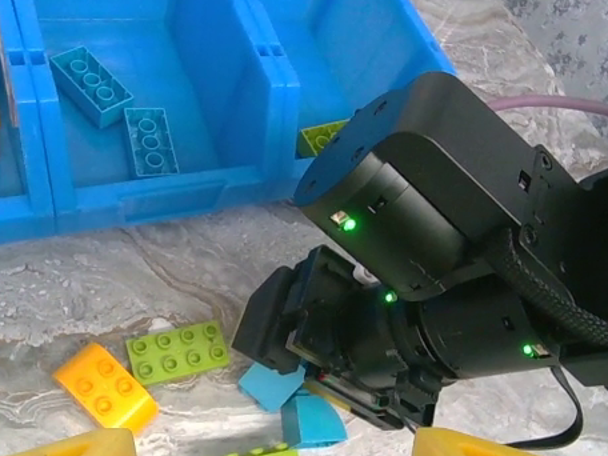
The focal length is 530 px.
Q: I'm curious how wide the orange brick at column 92, row 376 is.
A: roughly 3.1 cm
Q: I'm curious how wide the blue brick at column 83, row 79 is.
A: roughly 3.8 cm
Q: I'd like the real length of the blue brick at column 83, row 79, please.
A: roughly 7.1 cm
Q: The blue brick at column 83, row 79 or the orange brick at column 92, row 376: which one is farther away from the camera?
A: the blue brick
